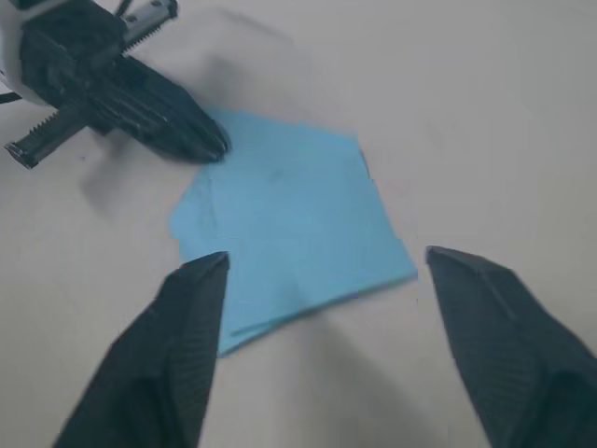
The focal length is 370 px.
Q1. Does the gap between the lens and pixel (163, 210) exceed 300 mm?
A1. No.

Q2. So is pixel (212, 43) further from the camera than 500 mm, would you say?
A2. No.

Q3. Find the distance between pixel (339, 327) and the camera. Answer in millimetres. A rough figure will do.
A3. 143 mm.

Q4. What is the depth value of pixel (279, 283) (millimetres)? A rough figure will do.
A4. 158 mm.

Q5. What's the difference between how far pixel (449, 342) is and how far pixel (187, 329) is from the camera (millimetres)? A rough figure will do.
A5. 23 mm.

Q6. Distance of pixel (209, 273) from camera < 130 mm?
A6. Yes.

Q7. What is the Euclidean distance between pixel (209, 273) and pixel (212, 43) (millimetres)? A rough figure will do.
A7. 228 mm.

